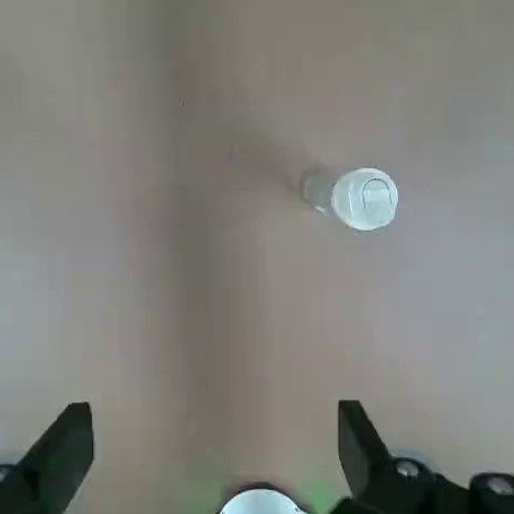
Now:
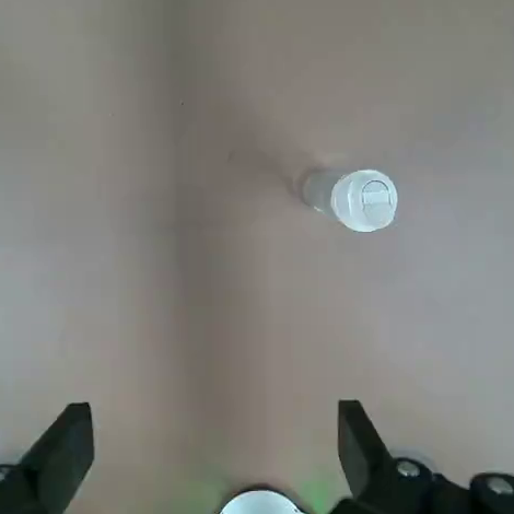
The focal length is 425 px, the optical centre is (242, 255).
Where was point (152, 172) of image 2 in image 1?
[152, 171]
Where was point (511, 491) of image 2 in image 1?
on the gripper
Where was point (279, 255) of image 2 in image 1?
[279, 254]
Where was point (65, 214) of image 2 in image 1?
[65, 214]
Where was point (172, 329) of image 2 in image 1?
[172, 329]
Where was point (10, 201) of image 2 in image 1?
[10, 201]
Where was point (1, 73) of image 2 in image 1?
[1, 73]
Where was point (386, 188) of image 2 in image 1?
[387, 187]
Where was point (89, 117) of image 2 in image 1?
[89, 117]
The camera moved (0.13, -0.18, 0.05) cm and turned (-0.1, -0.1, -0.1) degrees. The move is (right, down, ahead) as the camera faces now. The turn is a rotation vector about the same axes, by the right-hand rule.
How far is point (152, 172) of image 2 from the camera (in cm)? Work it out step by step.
Match in image 1: (152, 171)
Lens distortion: small
Corrected for the turn = (152, 171) rotated by (0.1, 0.1, 0.1) degrees = (153, 170)
Parallax in y = 170 - 172 = -2 px, too small to triangulate
Depth ≈ 62.0 cm
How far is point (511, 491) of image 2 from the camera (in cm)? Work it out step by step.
Match in image 1: it moves with the camera, so can't triangulate
Depth ≈ 8.6 cm
